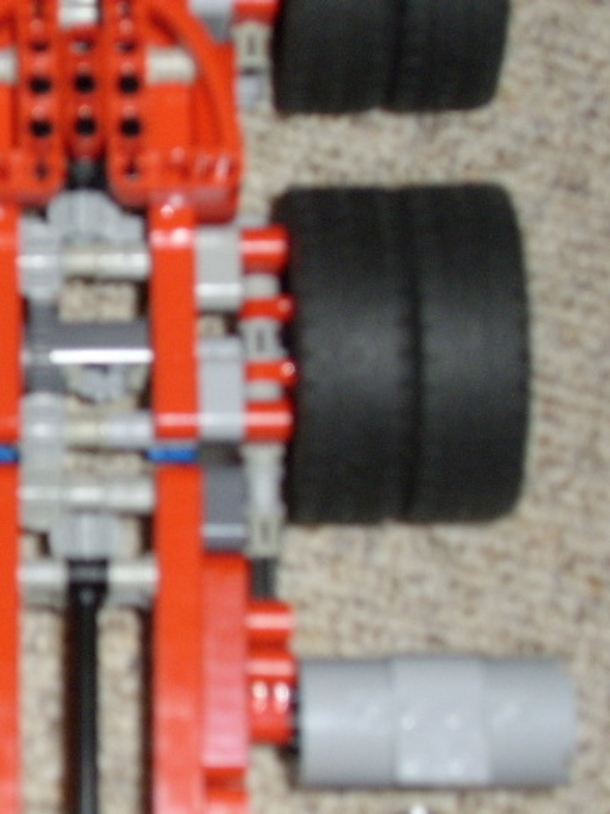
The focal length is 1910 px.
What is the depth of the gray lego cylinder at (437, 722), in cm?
33.9
